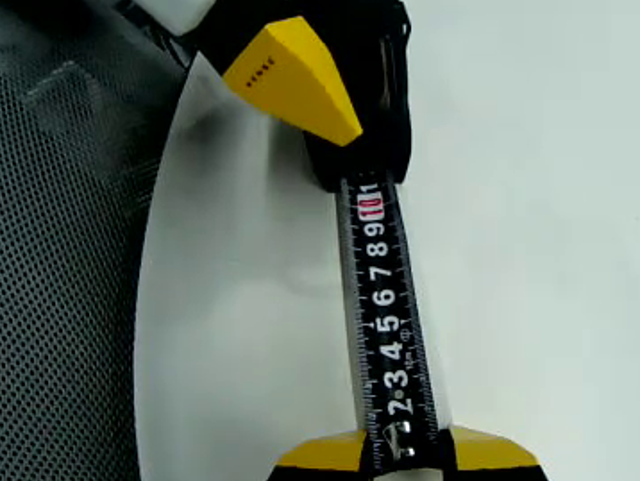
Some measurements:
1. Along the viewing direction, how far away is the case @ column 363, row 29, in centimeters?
11.9 cm
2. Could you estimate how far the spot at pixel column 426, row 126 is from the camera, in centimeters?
18.1 cm
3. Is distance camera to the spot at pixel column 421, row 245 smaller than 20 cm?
yes
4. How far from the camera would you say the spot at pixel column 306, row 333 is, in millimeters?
146 mm
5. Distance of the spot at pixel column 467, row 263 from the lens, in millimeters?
143 mm
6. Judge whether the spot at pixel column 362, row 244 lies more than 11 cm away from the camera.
yes
